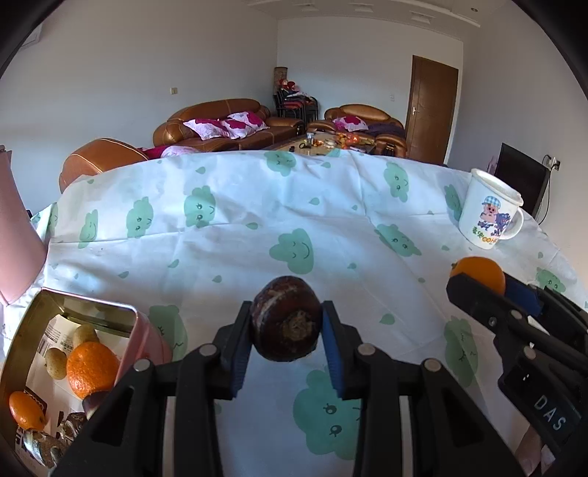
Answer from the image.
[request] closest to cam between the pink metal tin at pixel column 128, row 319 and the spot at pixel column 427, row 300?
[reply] The pink metal tin at pixel column 128, row 319 is the nearer one.
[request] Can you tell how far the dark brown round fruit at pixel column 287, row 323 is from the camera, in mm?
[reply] About 98 millimeters from the camera.
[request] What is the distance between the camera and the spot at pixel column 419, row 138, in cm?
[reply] 321.4 centimeters, roughly.
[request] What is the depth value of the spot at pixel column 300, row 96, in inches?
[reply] I'd estimate 126.2 inches.
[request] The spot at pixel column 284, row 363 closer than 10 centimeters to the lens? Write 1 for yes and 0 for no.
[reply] 0
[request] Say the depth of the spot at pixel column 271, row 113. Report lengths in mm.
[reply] Depth: 3528 millimeters.
